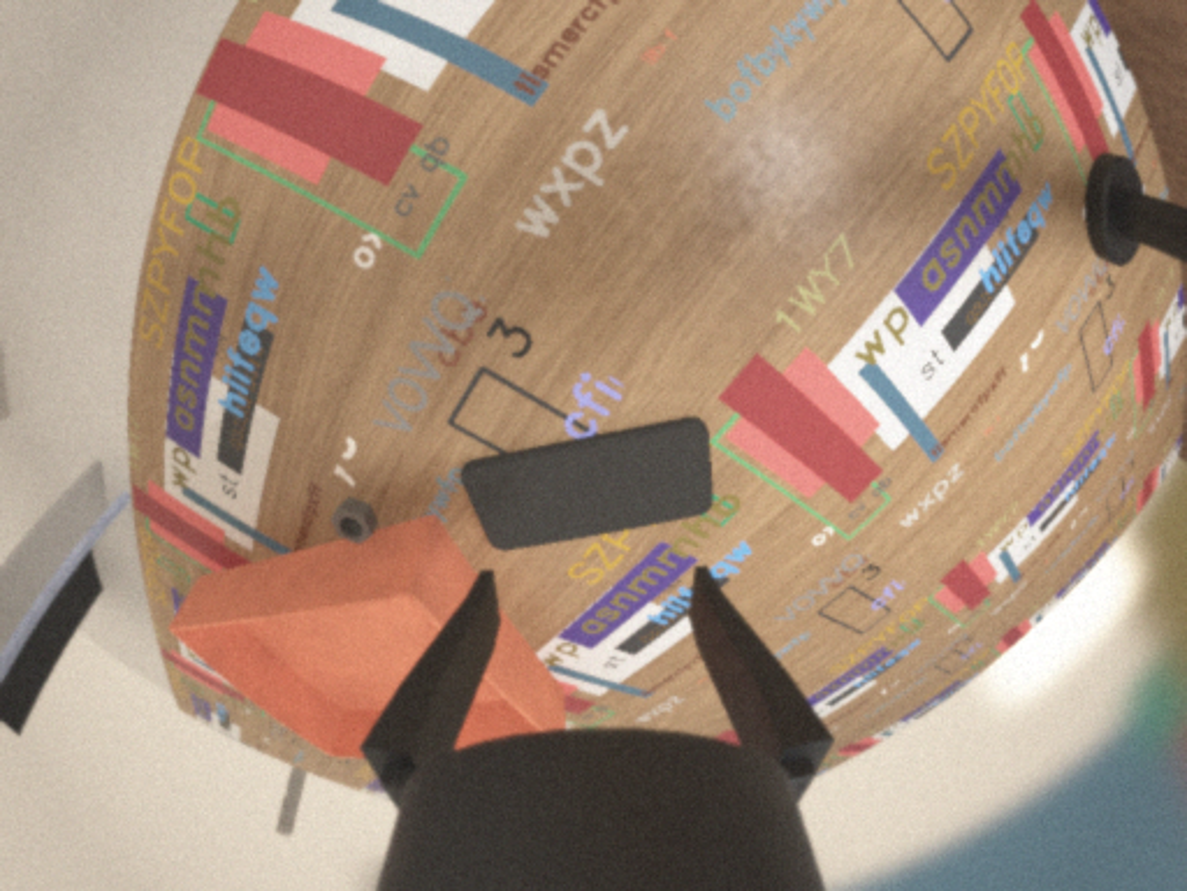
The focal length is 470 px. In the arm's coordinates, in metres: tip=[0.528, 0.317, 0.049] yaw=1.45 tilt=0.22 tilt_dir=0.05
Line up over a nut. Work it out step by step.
Nut: pixel (353, 527)
Spot straight below the gripper: (583, 424)
Offset right in the image ≈ -0.153 m
Offset up in the image ≈ -0.068 m
Image right, in the arm's axes = (cos(yaw), sin(yaw)) = (cos(1.45), sin(1.45)) = (0.121, 0.993)
Image up, in the arm's axes = (-sin(yaw), cos(yaw)) = (-0.993, 0.121)
Move = offset right × image right + offset up × image up = -0.153 × (0.121, 0.993) + (-0.068) × (-0.993, 0.121) = (0.049, -0.160) m
New position = tip + move = (0.528, 0.317) + (0.049, -0.160) = (0.577, 0.157) m
Length of the move = √(0.049² + (-0.160)²) = 0.167 m
Already lined up (within 0.02 m)? 0.167 ≥ 0.02, so no
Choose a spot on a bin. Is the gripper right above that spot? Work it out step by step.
Bin: pixel (358, 646)
Spot straight below the gripper: (583, 424)
Offset right in the image ≈ -0.207 m
Offset up in the image ≈ -0.213 m
Image right, in the arm's axes = (cos(yaw), sin(yaw)) = (cos(1.45), sin(1.45)) = (0.121, 0.993)
Image up, in the arm's axes = (-sin(yaw), cos(yaw)) = (-0.993, 0.121)
Move = offset right × image right + offset up × image up = -0.207 × (0.121, 0.993) + (-0.213) × (-0.993, 0.121) = (0.186, -0.231) m
New position = tip + move = (0.528, 0.317) + (0.186, -0.231) = (0.714, 0.086) m
Length of the move = √(0.186² + (-0.231)²) = 0.297 m
Lined up (within 0.02 m)? 0.297 ≥ 0.02, so no
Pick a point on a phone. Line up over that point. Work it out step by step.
Phone: pixel (592, 483)
Spot straight below the gripper: (583, 424)
Offset right in the image ≈ 0.004 m
Offset up in the image ≈ -0.034 m
Image right, in the arm's axes = (cos(yaw), sin(yaw)) = (cos(1.45), sin(1.45)) = (0.121, 0.993)
Image up, in the arm's axes = (-sin(yaw), cos(yaw)) = (-0.993, 0.121)
Move = offset right × image right + offset up × image up = 0.004 × (0.121, 0.993) + (-0.034) × (-0.993, 0.121) = (0.034, 0.000) m
New position = tip + move = (0.528, 0.317) + (0.034, 0.000) = (0.562, 0.317) m
Length of the move = √(0.034² + 0.000²) = 0.034 m
Already lined up (within 0.02 m)? 0.034 ≥ 0.02, so no
